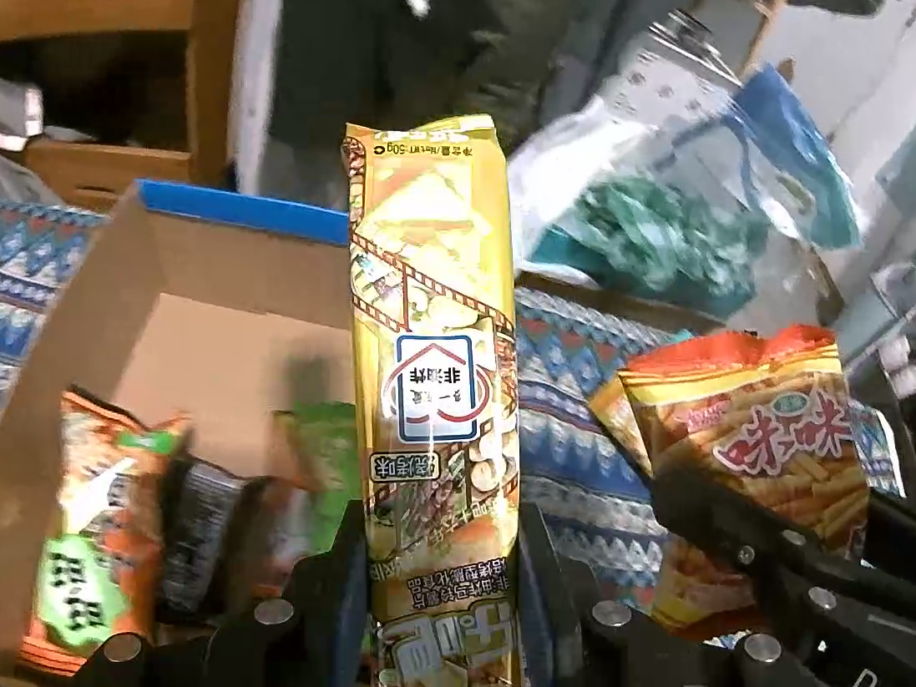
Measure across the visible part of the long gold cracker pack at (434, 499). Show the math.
Physical size ≈ 3.4 cm
Endpoints: (364, 503), (517, 495)
Size in the image = √((517 − 364)² + (503 − 495)²) = 153 px
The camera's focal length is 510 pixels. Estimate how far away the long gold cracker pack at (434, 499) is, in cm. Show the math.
Depth = focal length × physical size ÷ size in the image = 510 × 3.4 ÷ 153 = 11.3 cm
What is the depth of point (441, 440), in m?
0.111
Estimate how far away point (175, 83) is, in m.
0.625
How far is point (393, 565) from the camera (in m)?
0.105
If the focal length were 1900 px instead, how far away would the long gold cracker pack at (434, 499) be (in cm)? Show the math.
Depth = focal length × physical size ÷ size in the image = 1900 × 3.4 ÷ 153 = 42.2 cm
